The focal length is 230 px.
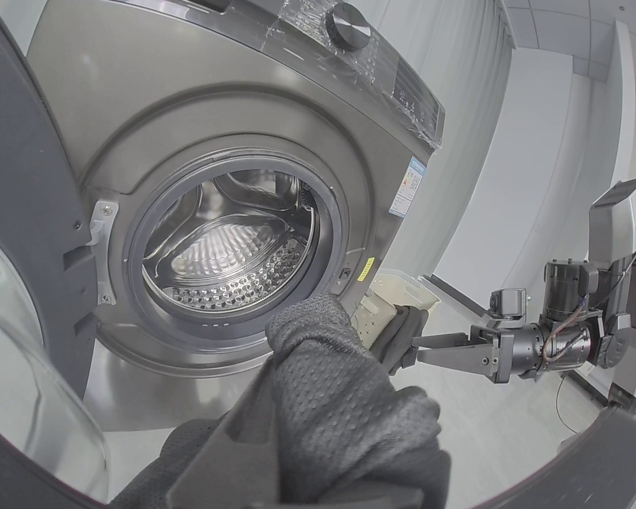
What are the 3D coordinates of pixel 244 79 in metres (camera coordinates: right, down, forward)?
(-0.068, -0.171, 0.182)

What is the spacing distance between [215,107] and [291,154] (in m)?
0.106

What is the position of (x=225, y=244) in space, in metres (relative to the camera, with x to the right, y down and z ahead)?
(-0.248, -0.024, 0.594)

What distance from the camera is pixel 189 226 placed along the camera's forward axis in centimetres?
50.3

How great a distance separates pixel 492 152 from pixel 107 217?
2.835 m

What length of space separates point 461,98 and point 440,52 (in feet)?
1.425

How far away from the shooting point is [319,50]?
19.9cm

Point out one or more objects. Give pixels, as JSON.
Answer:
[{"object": "garment", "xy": [347, 409]}]

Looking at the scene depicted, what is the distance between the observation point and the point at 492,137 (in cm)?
192.5

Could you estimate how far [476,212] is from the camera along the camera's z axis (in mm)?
2105

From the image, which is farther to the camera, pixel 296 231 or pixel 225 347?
pixel 296 231

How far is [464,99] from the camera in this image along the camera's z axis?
1.333 meters

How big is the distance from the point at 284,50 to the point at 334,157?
152 mm

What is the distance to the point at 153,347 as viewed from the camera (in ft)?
0.924

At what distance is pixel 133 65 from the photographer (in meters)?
0.120

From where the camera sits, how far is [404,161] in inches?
14.98

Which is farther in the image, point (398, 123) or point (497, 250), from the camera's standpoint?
point (497, 250)

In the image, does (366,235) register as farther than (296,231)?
No
